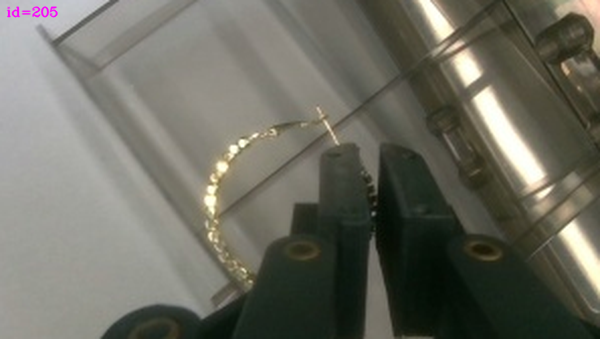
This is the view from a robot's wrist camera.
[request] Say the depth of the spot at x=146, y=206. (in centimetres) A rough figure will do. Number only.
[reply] 17
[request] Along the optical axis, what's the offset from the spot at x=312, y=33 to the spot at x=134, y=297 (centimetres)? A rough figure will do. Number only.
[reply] -3
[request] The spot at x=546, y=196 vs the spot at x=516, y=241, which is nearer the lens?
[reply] spot at x=546, y=196
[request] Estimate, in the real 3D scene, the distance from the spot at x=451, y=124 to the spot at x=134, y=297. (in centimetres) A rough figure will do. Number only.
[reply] 14
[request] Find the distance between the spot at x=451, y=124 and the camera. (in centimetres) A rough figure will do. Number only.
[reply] 18
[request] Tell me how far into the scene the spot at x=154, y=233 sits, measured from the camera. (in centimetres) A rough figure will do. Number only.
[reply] 17
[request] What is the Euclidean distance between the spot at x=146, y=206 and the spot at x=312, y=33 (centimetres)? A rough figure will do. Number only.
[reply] 10
